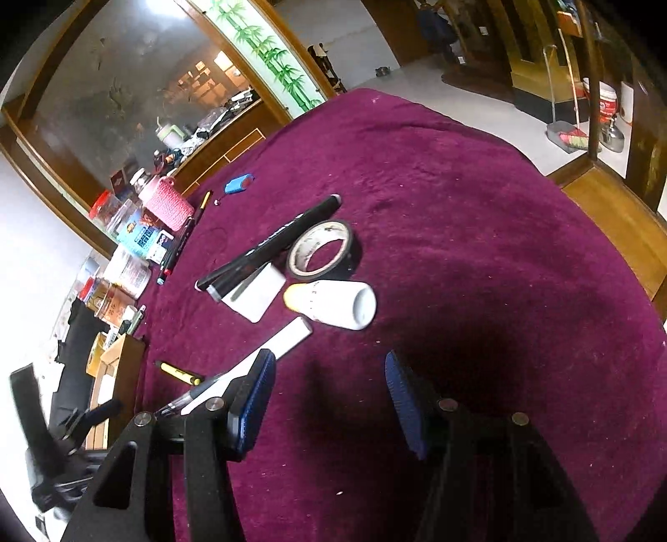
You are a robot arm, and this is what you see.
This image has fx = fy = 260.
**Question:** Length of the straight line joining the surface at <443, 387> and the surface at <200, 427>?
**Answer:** 4.2 inches

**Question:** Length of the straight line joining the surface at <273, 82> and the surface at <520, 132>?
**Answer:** 61.9 inches

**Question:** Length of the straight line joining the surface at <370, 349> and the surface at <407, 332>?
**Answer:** 0.9 inches

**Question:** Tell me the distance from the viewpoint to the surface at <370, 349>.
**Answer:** 5.7 inches

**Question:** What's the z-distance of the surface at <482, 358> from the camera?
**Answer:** 4.2 inches

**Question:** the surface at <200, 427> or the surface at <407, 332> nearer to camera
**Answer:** the surface at <200, 427>

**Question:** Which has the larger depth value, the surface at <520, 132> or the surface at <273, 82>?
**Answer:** the surface at <520, 132>

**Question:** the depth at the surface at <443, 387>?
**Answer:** 4.3 inches

